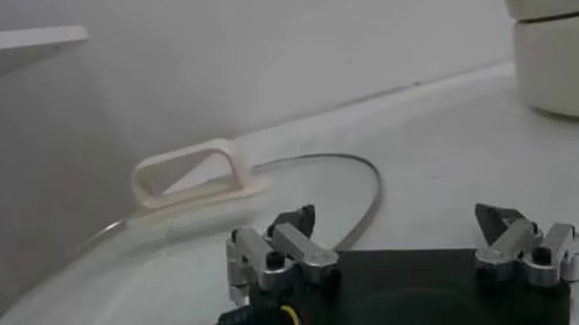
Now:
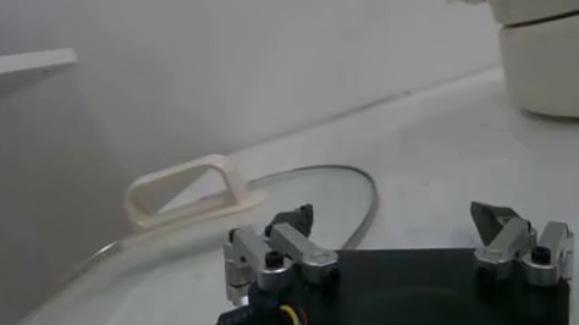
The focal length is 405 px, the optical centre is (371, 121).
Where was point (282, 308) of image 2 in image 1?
on the gripper
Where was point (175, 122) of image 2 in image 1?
[181, 104]
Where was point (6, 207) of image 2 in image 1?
[12, 180]
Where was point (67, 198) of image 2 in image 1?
[72, 174]
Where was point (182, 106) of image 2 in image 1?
[189, 89]
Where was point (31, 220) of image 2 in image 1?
[36, 194]
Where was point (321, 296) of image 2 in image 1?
on the gripper
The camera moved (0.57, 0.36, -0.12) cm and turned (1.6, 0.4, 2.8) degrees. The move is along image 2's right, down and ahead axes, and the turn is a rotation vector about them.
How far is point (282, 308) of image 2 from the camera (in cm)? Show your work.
Match in image 1: it moves with the camera, so can't triangulate
Estimated depth ≈ 14.2 cm
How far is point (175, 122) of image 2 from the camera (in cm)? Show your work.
Match in image 1: (181, 104)
Lens distortion: small
Corrected for the turn = (181, 104) rotated by (-1.6, -0.4, -2.8) degrees = (177, 125)
Disparity in y = 125 - 122 = 3 px, too small to triangulate
Estimated depth ≈ 73.4 cm
